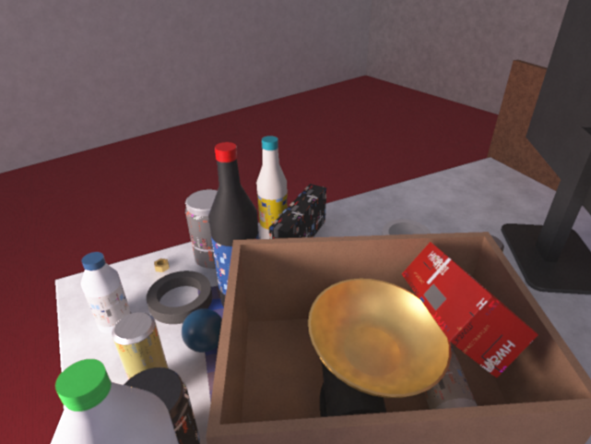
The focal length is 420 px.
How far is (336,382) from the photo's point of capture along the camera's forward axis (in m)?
0.528

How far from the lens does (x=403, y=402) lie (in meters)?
0.602

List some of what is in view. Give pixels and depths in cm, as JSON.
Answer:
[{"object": "bottle", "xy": [103, 292], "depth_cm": 67.6}, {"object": "box", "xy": [301, 215], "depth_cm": 84.0}]

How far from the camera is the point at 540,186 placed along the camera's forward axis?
3.632 ft

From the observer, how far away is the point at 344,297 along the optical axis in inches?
23.33

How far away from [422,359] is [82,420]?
39.3cm

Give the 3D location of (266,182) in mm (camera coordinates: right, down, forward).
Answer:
(-56, -78, 831)

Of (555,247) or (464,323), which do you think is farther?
(555,247)

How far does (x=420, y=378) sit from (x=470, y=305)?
11.6 cm

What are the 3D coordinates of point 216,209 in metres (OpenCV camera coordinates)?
(-0.119, -0.020, 0.647)

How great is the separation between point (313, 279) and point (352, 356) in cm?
16.8

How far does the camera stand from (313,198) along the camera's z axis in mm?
893

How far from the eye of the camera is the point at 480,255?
0.660 metres

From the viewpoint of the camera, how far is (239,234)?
25.77 inches

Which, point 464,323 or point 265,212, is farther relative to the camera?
point 265,212

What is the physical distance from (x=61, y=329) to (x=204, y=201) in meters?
0.315

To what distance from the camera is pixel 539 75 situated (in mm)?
1044
